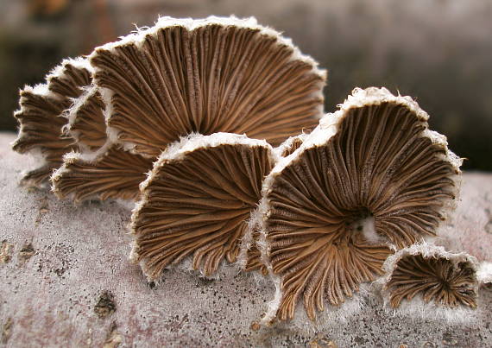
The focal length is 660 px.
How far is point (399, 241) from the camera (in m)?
0.08
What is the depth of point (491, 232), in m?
0.09
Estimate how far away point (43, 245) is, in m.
0.08
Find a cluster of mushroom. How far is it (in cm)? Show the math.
Location: (234, 169)
Opposite edges: (27, 86), (476, 262)
Size in pixels = √((476 − 27)² + (262 − 86)²) = 482 px
Actual size ≈ 5.7 cm
Depth = focal length × actual size ÷ size in pixels = 660 × 5.7 ÷ 482 = 7.8 cm
